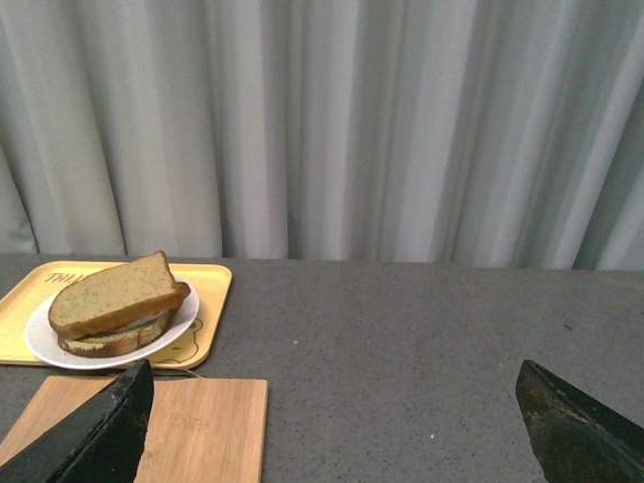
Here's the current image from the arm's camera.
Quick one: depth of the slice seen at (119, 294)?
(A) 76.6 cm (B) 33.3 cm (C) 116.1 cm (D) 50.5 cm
(D) 50.5 cm

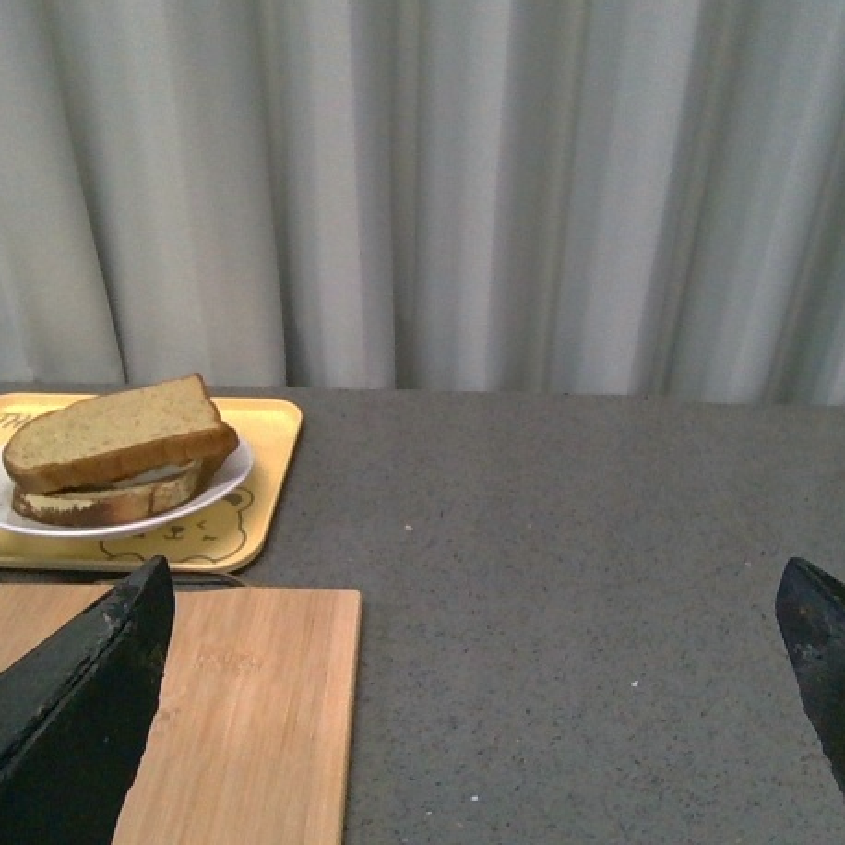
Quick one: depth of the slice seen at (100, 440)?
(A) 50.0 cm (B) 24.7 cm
(A) 50.0 cm

